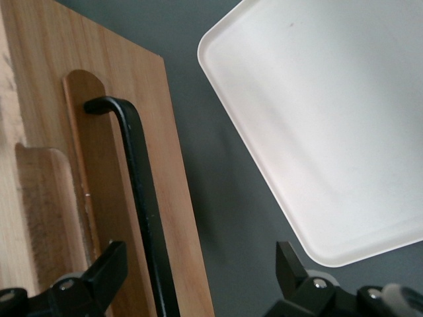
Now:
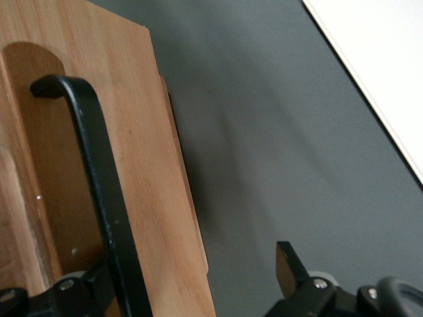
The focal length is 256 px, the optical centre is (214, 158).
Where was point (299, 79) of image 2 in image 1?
[201, 126]
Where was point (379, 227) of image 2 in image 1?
[258, 244]
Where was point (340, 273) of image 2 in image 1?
[234, 282]
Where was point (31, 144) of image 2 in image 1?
moved
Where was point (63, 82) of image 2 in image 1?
moved
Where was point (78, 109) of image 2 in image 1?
moved
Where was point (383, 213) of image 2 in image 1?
[260, 233]
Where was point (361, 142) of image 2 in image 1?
[244, 177]
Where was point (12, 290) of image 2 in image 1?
on the gripper
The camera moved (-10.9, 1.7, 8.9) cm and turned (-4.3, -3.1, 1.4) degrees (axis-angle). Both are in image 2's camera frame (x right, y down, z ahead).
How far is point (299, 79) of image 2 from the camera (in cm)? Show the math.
In image 1: (201, 126)
Lens distortion: small
Corrected for the turn = (201, 126) rotated by (4.3, 3.1, -1.4) degrees = (214, 106)
Disparity in x = 214 - 299 = -85 px
Pixels from centre = 214 - 214 = 0 px
Depth = (focal length * move right - pixels from centre * move ahead) / disparity = (256 * (-10.9) - 0 * 8.9) / (-85) = (-2790.4 - 0) / (-85) = -2790.4 / (-85) = 32.8 cm
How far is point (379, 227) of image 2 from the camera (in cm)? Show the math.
In image 1: (258, 244)
Lens distortion: small
Corrected for the turn = (258, 244) rotated by (4.3, 3.1, -1.4) degrees = (273, 223)
Disparity in x = 273 - 379 = -106 px
Pixels from centre = 273 - 214 = 59 px
Depth = (focal length * move right - pixels from centre * move ahead) / disparity = (256 * (-10.9) - 59 * 8.9) / (-106) = (-2790.4 - 525.1) / (-106) = -3315.5 / (-106) = 31.3 cm
